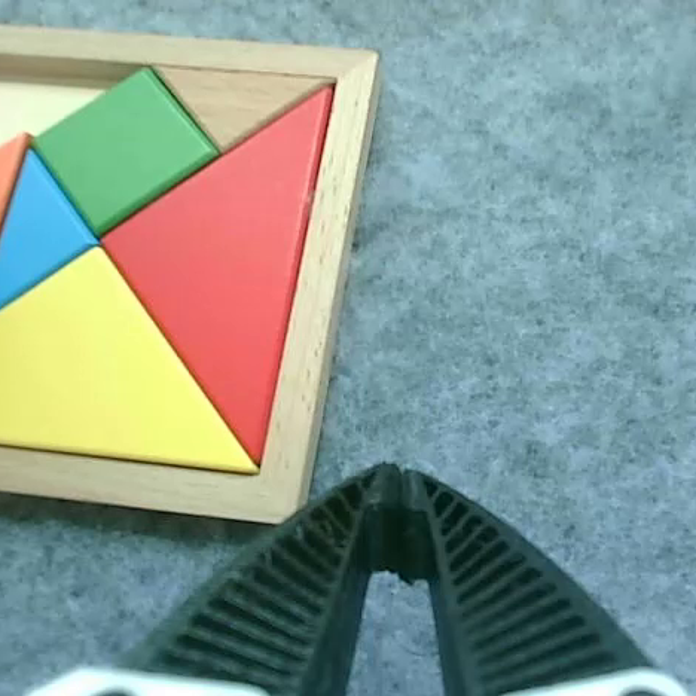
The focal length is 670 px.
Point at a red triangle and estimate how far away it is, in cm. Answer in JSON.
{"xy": [210, 253], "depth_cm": 15.6}
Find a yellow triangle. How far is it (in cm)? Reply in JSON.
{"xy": [72, 371], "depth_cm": 14.9}
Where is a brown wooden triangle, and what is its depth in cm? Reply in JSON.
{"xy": [229, 104], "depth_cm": 16.8}
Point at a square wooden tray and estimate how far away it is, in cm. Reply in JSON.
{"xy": [29, 75], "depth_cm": 17.9}
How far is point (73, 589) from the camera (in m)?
0.144
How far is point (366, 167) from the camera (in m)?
0.172
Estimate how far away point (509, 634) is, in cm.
8.6
